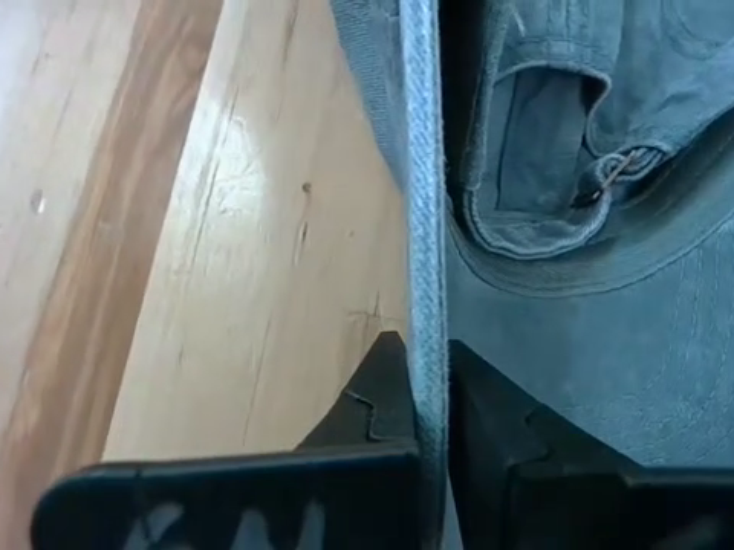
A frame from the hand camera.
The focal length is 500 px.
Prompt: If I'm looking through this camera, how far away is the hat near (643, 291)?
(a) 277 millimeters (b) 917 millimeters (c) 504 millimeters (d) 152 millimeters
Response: (d) 152 millimeters

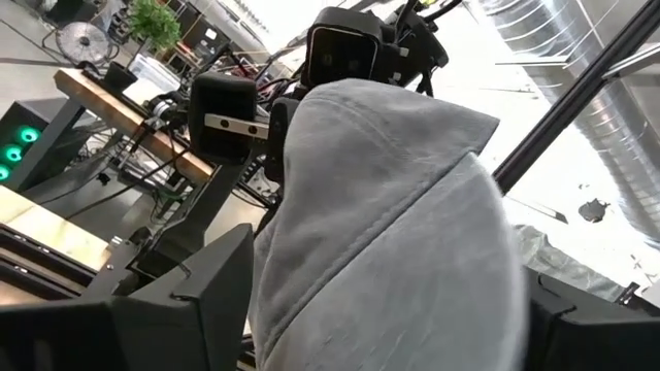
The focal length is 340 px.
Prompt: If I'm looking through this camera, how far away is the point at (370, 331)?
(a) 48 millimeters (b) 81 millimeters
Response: (b) 81 millimeters

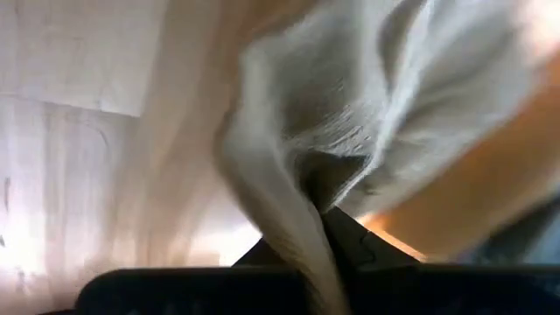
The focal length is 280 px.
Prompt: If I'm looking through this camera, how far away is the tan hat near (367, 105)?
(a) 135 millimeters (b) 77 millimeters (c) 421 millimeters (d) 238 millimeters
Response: (a) 135 millimeters

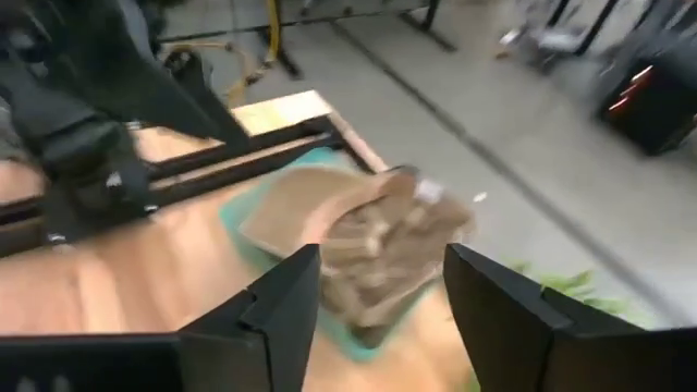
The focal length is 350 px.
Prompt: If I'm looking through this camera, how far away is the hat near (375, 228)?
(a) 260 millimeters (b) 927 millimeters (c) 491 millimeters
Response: (c) 491 millimeters

